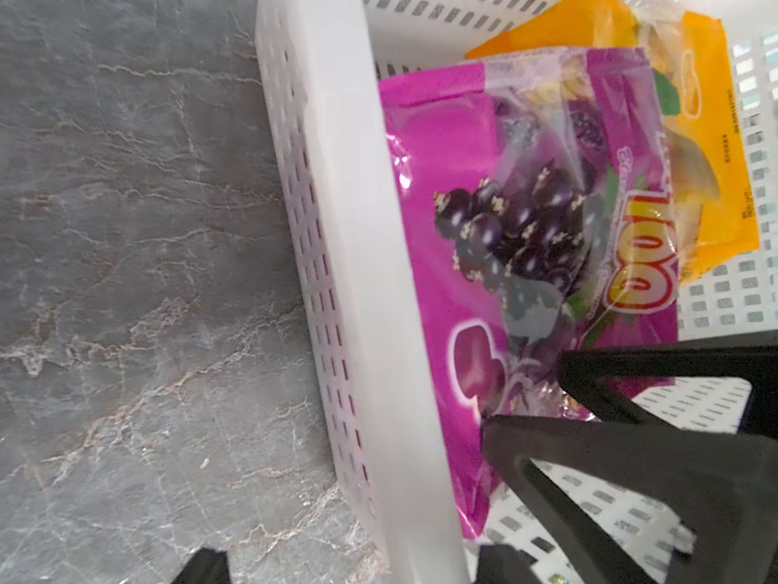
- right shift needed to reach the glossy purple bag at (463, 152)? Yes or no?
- Yes
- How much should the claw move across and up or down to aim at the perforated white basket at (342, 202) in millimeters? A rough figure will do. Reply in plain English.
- Getting the TCP in line with the perforated white basket at (342, 202) takes 1 mm to the left and 66 mm up.
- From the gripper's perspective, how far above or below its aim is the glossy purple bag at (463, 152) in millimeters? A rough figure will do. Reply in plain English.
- The up/down move of the end effector in its own frame that lines it up with the glossy purple bag at (463, 152) is 65 mm up.
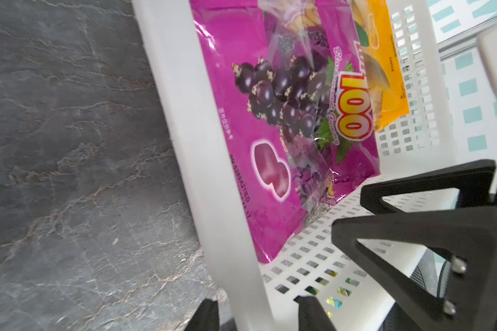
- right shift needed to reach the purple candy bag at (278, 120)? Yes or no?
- Yes
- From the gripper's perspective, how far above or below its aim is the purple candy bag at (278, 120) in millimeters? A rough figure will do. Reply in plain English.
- The up/down move of the end effector in its own frame that lines it up with the purple candy bag at (278, 120) is 48 mm up.
